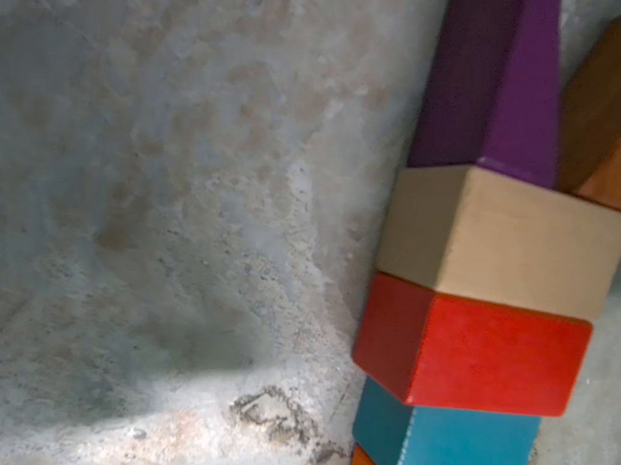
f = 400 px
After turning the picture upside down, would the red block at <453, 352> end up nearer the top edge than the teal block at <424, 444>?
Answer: no
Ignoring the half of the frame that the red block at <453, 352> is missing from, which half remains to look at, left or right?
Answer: right
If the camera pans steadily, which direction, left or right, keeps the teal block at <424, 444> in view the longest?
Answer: right
